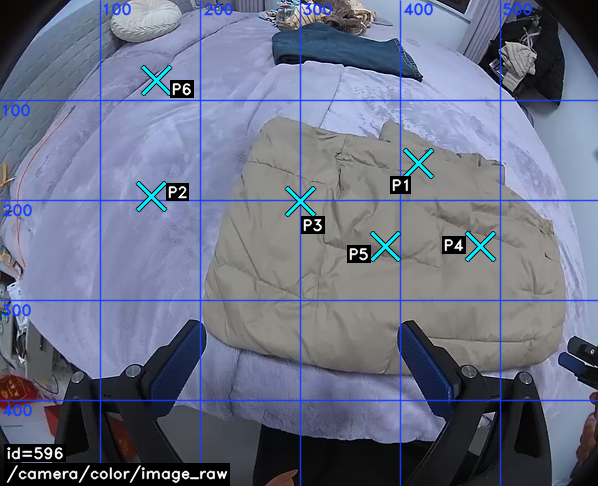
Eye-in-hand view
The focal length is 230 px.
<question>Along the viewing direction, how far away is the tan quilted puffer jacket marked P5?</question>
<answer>~0.216 m</answer>
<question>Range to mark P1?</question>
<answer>~0.253 m</answer>
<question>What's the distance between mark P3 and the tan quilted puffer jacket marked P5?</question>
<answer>~0.099 m</answer>
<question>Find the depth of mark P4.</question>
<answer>~0.216 m</answer>
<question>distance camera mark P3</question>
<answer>~0.238 m</answer>
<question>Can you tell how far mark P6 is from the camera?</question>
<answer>~0.399 m</answer>
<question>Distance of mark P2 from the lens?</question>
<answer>~0.283 m</answer>
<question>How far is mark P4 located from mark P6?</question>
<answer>~0.785 m</answer>
